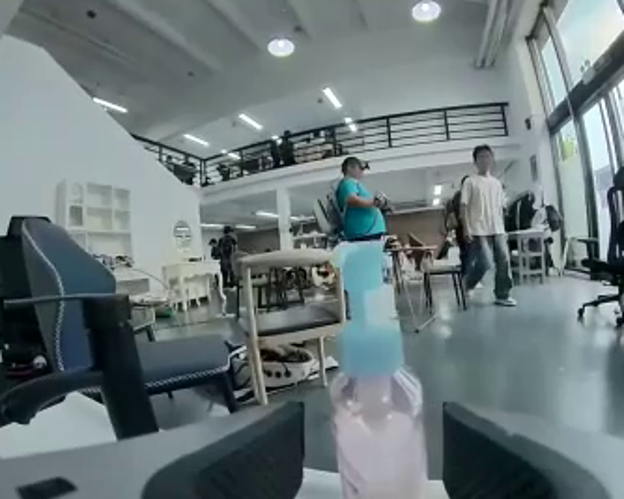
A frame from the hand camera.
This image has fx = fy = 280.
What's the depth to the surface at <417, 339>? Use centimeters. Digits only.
187
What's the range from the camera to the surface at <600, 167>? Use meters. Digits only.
2.31
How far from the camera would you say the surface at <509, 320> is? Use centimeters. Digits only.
188
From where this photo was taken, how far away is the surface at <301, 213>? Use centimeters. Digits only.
715
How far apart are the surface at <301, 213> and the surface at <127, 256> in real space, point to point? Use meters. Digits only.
4.22
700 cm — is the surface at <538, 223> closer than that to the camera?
Yes.
